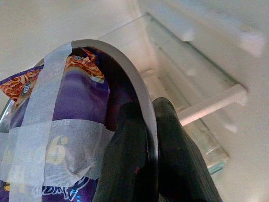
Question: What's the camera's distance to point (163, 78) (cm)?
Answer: The depth is 41.2 cm.

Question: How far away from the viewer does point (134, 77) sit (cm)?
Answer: About 9.2 cm.

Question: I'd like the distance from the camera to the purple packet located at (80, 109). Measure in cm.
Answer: Estimated at 9.3 cm.

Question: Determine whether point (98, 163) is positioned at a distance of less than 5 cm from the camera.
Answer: No

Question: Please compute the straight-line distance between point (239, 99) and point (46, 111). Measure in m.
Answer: Estimated: 0.152 m.

